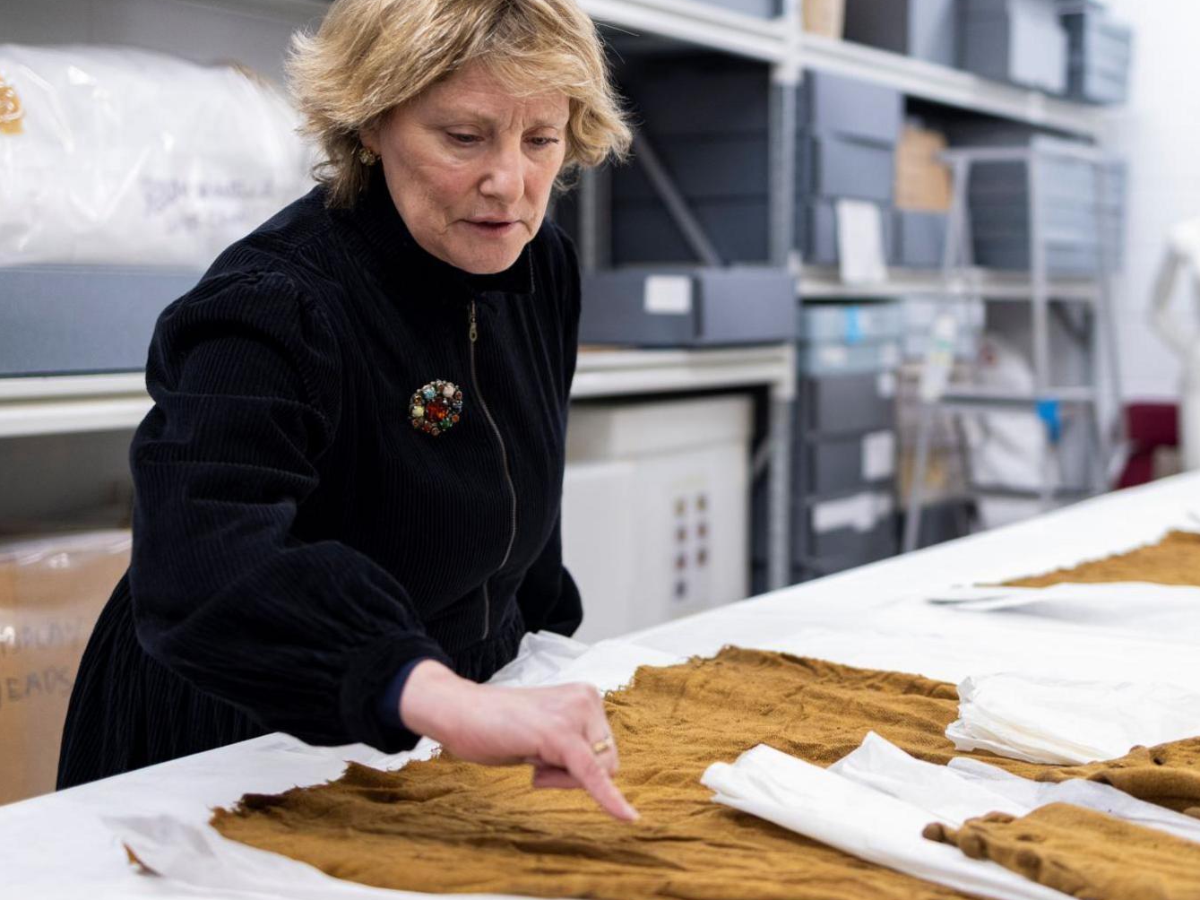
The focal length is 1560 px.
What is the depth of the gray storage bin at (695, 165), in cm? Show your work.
Edges: (638, 137), (767, 136)
Real size ≈ 29.6 cm
Size in the image = √((767 - 638)² + (137 - 136)²) = 129 px
Depth = focal length × real size / size in the image = 1560 × 29.6 / 129 = 358.0 cm
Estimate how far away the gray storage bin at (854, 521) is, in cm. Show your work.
Edges: (800, 530), (895, 530)
Real size ≈ 23.2 cm
Size in the image = 895 - 800 = 95 px
Depth = focal length × real size / size in the image = 1560 × 23.2 / 95 = 381.0 cm
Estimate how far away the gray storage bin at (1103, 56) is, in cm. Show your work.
Edges: (1098, 9), (1098, 105)
Real size ≈ 28.9 cm
Size in the image = 105 - 9 = 96 px
Depth = focal length × real size / size in the image = 1560 × 28.9 / 96 = 469.6 cm
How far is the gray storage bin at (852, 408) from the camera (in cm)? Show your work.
Edges: (798, 407), (894, 401)
Real size ≈ 22.9 cm
Size in the image = √((894 - 798)² + (407 - 401)²) = 96 px
Depth = focal length × real size / size in the image = 1560 × 22.9 / 96 = 372.1 cm
